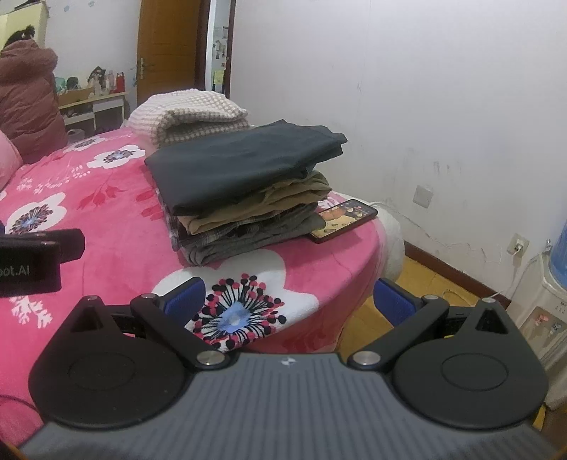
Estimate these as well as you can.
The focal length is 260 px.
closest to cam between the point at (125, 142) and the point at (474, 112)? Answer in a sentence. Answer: Of the point at (125, 142) and the point at (474, 112), the shallower in depth is the point at (474, 112).
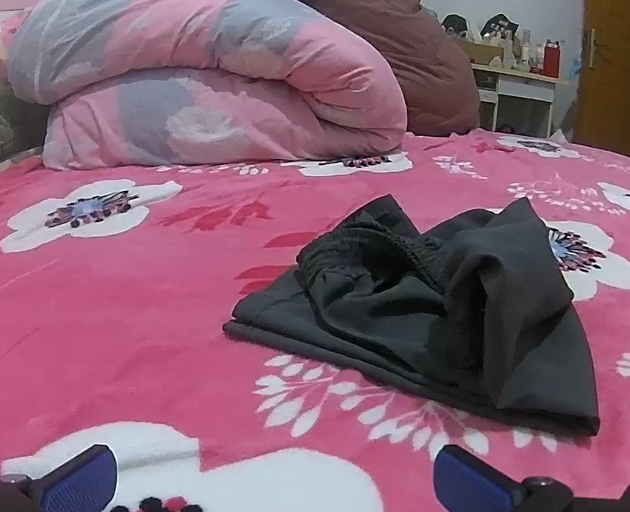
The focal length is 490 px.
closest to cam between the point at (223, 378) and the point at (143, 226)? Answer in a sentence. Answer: Of the point at (223, 378) and the point at (143, 226), the shallower in depth is the point at (223, 378).
